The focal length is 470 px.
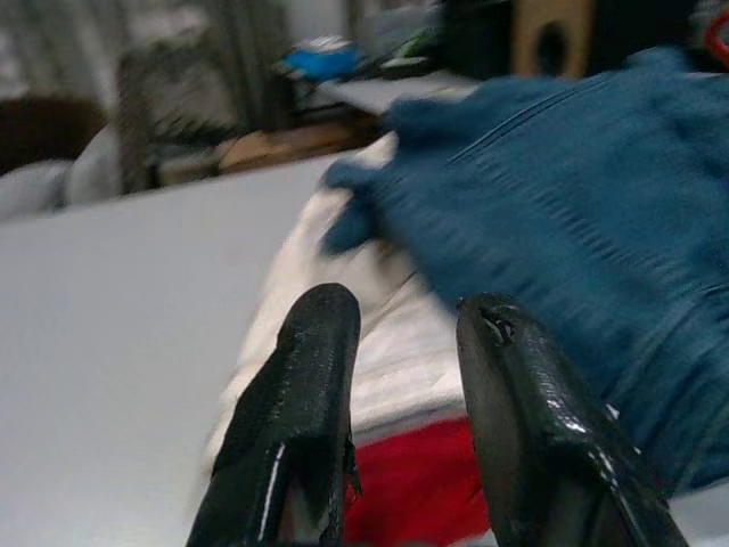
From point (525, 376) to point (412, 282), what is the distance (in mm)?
225

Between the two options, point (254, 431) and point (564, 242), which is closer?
point (254, 431)

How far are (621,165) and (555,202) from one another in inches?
2.22

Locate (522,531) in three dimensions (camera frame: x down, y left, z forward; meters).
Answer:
(0.037, -0.022, 0.066)

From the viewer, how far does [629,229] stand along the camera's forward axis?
24.2cm

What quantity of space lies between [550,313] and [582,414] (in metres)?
0.164

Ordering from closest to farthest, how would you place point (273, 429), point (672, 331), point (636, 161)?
1. point (273, 429)
2. point (672, 331)
3. point (636, 161)

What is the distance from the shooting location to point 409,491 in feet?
0.672

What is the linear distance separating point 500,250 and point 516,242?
0.010 meters

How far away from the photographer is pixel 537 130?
318 millimetres

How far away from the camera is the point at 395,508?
0.662 ft

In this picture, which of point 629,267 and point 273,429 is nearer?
point 273,429

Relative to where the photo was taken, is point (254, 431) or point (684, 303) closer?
point (254, 431)

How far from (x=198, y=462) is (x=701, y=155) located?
1.156 feet

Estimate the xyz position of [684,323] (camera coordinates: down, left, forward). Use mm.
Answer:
(19, -127, 184)

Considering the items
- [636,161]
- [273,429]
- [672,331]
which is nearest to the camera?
[273,429]

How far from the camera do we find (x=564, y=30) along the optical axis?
36.62 inches

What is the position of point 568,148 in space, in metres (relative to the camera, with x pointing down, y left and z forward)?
(-0.082, -0.131, 0.298)

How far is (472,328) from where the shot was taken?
8.7 centimetres

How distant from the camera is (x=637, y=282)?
0.685ft

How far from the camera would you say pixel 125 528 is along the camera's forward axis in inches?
8.64

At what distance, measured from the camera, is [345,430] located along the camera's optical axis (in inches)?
2.65

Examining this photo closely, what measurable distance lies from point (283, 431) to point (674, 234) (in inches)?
9.77
